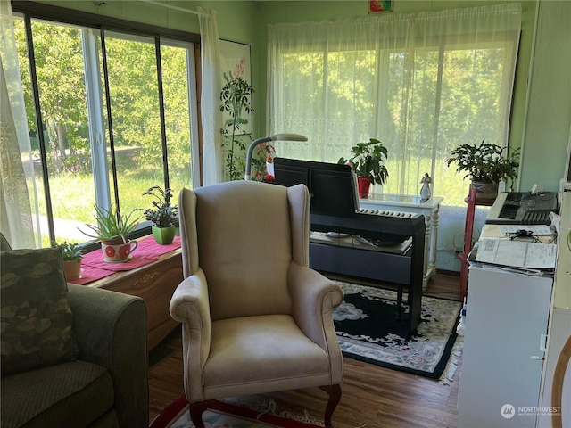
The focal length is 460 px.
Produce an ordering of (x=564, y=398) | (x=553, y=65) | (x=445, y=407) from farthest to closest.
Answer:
(x=553, y=65) → (x=445, y=407) → (x=564, y=398)

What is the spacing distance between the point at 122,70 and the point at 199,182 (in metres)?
1.20

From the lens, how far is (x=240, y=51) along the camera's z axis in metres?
4.25

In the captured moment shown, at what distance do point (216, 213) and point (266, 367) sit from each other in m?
0.80

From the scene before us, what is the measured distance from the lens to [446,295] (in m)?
3.52

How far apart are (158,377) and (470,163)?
2558mm

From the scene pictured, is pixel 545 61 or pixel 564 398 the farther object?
pixel 545 61

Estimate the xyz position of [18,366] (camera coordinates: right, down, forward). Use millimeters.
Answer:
(-951, 544, 1634)

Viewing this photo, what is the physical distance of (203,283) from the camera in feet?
6.87

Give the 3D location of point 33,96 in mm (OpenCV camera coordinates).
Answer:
(-1377, -641, 2510)

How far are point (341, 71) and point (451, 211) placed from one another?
157cm

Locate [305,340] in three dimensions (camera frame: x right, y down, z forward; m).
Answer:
(0.09, 0.54, 1.97)

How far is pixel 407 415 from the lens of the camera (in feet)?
7.03

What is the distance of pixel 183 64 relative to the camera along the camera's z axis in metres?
3.74

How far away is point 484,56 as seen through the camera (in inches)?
142

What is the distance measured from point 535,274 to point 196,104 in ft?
9.82

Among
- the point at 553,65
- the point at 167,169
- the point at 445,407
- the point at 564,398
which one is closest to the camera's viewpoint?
the point at 564,398

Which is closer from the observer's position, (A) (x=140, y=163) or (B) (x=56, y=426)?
(B) (x=56, y=426)

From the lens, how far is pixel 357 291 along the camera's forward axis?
3572 mm

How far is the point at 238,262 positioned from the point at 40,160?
1324 mm

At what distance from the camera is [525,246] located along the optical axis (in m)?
1.96

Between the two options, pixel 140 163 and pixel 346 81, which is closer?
pixel 140 163

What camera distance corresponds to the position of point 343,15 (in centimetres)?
410
